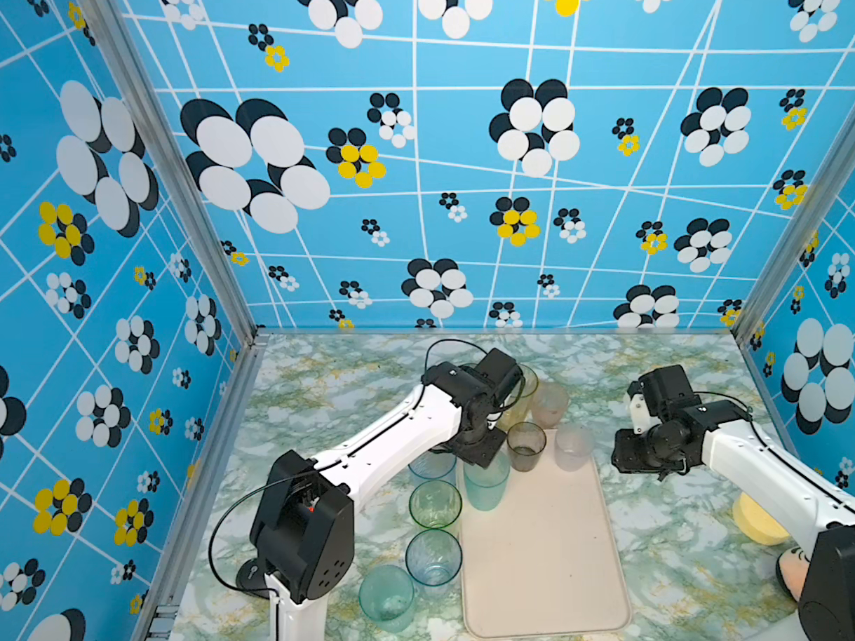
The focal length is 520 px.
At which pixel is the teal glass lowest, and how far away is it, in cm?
(388, 596), 83.9 cm
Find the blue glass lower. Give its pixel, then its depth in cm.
(433, 562), 86.0 cm
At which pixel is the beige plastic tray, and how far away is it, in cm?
(534, 564), 87.7 cm
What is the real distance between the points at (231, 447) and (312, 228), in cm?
47.6
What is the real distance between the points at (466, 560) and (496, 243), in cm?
63.6
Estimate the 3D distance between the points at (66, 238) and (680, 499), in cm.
106.4
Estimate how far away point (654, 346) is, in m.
1.199
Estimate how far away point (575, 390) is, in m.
1.119
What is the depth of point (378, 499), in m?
0.964
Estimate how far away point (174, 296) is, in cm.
100.3
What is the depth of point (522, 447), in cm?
101.6
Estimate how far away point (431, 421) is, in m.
0.579
